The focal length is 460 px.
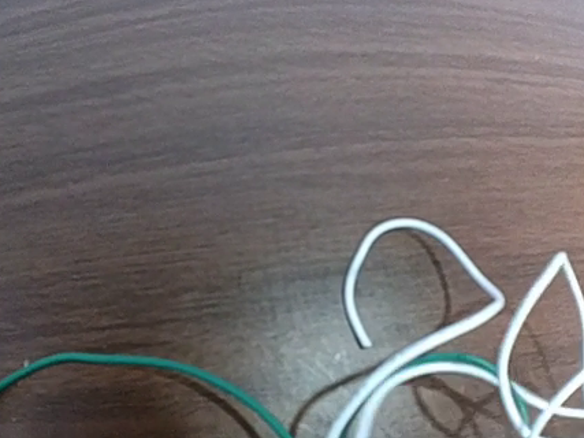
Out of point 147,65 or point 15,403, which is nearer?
point 15,403

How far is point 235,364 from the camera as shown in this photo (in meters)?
0.10

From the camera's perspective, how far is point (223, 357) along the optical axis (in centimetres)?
10.3

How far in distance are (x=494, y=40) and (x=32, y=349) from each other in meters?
0.19

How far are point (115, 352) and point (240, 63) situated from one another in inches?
3.68

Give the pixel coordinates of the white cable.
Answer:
(406, 222)

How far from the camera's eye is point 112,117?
12.7cm

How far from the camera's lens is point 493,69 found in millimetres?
159

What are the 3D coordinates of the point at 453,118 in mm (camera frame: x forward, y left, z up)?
(144, -53, 34)

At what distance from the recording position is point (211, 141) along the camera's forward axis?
0.13 m

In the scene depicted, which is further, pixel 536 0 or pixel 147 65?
pixel 536 0

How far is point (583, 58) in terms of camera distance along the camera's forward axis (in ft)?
0.58

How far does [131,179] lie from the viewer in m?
0.12

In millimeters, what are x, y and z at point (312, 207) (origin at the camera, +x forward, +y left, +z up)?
(122, -5, 3)

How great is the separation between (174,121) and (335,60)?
5.7 cm

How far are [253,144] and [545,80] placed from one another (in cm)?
12.3

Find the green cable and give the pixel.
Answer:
(77, 359)

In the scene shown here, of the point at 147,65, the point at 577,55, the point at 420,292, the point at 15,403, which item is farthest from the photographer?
the point at 577,55

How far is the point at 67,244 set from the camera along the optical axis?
0.11 m
